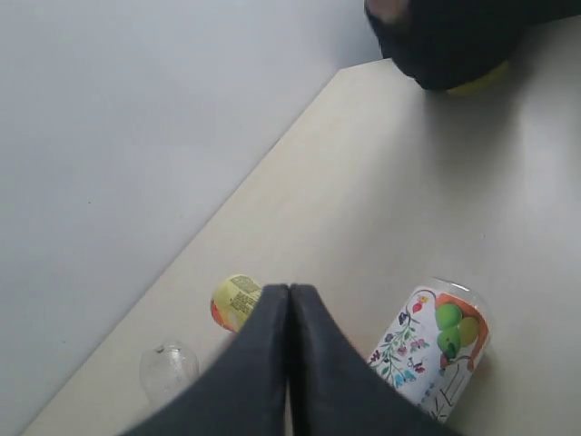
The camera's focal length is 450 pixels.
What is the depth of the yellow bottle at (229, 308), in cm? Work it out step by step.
True span ≈ 6.3 cm
Edges: (219, 326), (247, 276)
Apparent span = √((247 - 219)² + (326 - 276)²) = 57 px
Distance from the camera = focal length · true span / apparent span = 450 · 6.3 / 57 = 49.7 cm
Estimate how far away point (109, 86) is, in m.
0.65
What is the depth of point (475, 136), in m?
0.60
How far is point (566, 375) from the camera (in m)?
0.33
